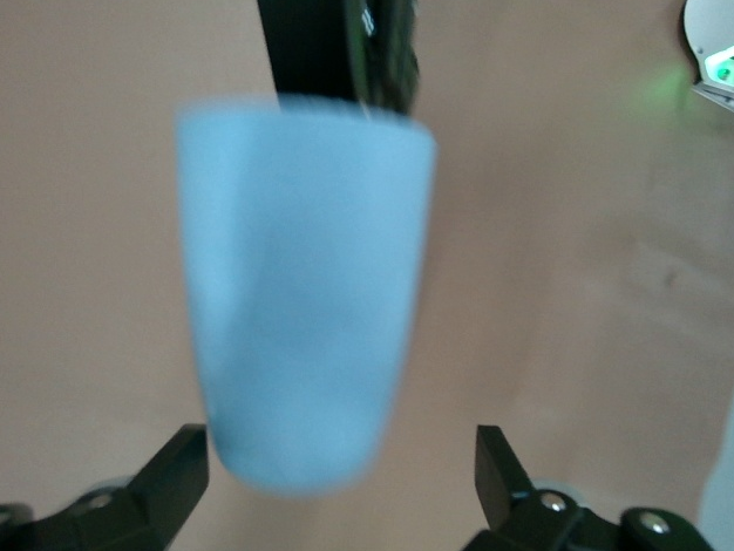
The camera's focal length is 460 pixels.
Judging from the image, how far is the point at (155, 539) from the point at (335, 328)? Give it in cm. Format: JSON
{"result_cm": 6.8}
Judging from the image, how far is the point at (518, 76) from the point at (73, 413)? Give it in cm. Format: JSON
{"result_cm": 65.0}
Judging from the image, how far is the point at (722, 362) from the point at (331, 419)? Give it in cm. Format: JSON
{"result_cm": 74.4}
Of the point at (73, 413) and the point at (335, 328), which lies nearer to the camera? Format: JSON
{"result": "point at (335, 328)"}
